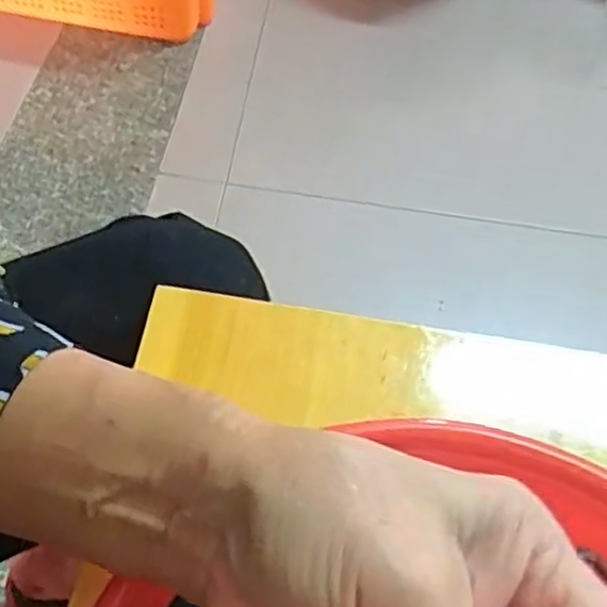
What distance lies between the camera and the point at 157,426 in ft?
0.683

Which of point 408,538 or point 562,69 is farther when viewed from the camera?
point 562,69

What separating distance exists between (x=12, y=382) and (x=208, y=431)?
7.6 centimetres

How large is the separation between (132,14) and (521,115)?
0.993 metres

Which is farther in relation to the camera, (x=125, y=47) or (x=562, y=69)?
(x=562, y=69)

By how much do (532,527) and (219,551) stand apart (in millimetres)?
75

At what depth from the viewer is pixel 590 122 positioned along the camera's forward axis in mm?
1740

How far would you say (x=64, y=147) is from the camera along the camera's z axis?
1.069 m

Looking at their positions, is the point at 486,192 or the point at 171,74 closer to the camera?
the point at 171,74

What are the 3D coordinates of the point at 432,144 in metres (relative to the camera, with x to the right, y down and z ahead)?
(0.327, -0.418, 1.936)

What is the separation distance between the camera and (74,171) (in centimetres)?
104.7

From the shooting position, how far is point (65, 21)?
1240 mm

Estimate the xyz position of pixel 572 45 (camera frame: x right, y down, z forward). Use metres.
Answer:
(0.569, -0.560, 1.624)

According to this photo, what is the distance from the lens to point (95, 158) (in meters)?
1.058

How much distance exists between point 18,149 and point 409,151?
116.5 cm

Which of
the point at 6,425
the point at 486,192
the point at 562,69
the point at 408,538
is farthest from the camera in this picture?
the point at 486,192

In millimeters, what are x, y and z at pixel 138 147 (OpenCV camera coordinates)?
(-255, -241, 1087)

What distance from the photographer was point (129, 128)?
1107 mm

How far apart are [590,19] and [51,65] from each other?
43.46 inches

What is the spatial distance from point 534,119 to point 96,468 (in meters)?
1.749

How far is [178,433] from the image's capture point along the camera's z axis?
0.671 feet

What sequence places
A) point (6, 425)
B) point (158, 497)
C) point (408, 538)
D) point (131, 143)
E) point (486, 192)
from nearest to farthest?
1. point (408, 538)
2. point (158, 497)
3. point (6, 425)
4. point (131, 143)
5. point (486, 192)

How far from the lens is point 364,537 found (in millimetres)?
166
